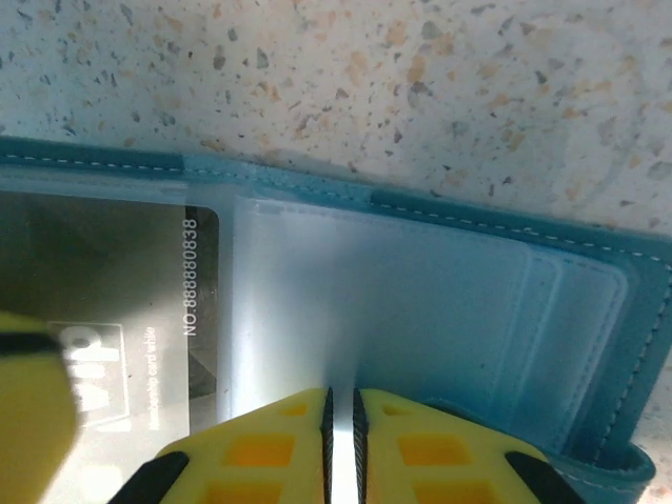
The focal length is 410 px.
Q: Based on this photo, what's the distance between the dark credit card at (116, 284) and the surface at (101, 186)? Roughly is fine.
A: 2 cm
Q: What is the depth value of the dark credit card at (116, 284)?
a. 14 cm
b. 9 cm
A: b
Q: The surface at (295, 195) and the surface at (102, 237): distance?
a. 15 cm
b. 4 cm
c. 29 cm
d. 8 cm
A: b
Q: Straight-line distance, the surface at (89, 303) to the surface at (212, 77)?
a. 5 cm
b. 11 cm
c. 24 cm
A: a
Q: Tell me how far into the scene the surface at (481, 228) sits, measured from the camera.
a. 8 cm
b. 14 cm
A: a
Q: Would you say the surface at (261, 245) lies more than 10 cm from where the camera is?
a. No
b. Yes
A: a
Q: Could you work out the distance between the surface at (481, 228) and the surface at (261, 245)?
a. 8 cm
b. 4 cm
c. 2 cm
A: b
